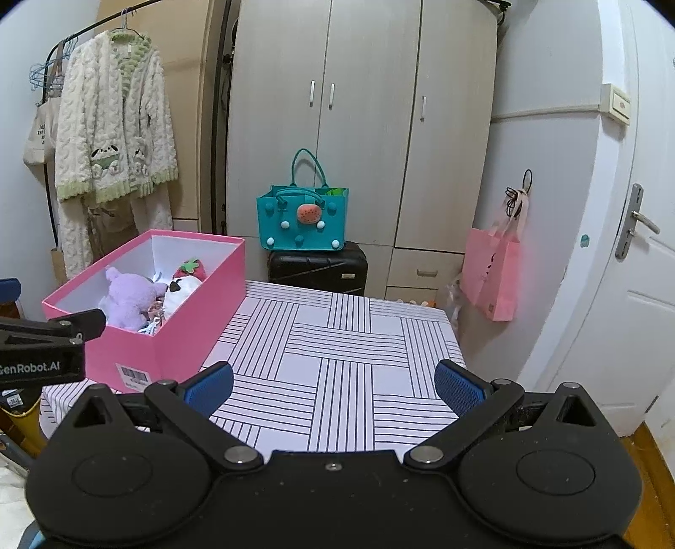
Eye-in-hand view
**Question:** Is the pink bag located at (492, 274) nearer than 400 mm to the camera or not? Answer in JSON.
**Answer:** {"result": false}

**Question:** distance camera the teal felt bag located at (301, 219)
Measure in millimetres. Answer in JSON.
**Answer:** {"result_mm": 979}

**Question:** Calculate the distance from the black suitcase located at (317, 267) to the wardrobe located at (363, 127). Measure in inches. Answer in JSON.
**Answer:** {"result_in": 21.6}

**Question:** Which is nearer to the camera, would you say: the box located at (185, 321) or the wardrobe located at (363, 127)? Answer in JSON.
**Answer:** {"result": "box"}

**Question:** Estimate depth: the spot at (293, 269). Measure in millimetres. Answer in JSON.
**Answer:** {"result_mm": 1056}

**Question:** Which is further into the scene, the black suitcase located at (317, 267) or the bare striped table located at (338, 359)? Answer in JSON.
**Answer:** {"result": "black suitcase"}

